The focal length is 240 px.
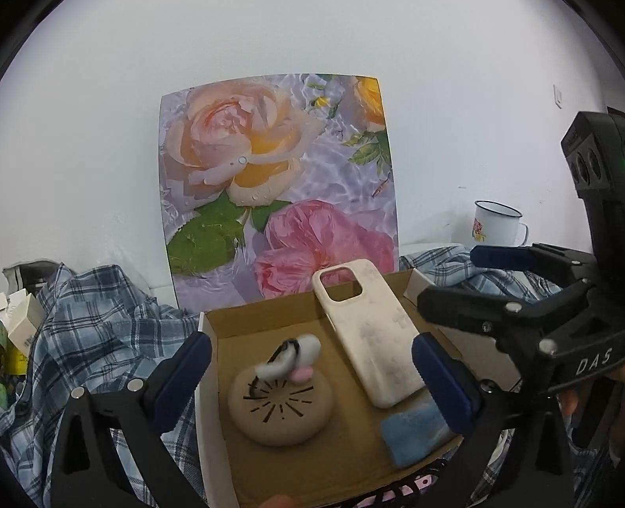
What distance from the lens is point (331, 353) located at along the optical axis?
0.707 feet

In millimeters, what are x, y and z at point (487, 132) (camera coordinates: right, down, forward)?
(404, -287, 401)

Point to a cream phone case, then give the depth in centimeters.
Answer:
(368, 333), 20.0 centimeters

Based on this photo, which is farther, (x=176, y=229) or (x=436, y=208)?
(x=436, y=208)

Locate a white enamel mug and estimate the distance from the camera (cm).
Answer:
(496,228), 34.9 cm

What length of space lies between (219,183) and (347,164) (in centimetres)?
15.6

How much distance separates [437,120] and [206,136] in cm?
39.9

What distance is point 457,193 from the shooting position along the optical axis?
445 millimetres

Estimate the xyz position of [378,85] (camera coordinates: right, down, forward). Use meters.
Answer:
(0.093, -0.240, 0.275)

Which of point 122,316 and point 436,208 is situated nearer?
point 122,316

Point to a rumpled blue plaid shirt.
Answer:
(96, 333)

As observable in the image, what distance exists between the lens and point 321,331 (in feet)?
0.788

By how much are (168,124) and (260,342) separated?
0.287m

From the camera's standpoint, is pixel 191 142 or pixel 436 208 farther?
pixel 436 208

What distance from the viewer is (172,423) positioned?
0.059 m

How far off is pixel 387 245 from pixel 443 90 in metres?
0.349

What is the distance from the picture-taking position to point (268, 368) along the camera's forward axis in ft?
0.538

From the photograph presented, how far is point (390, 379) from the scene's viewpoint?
171 mm

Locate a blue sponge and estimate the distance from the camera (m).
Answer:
[415,435], 0.112 m

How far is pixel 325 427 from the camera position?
0.149m

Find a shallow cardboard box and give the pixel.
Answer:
(273, 313)

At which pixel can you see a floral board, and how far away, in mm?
(273, 187), 273 mm

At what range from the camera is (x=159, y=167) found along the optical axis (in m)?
0.244
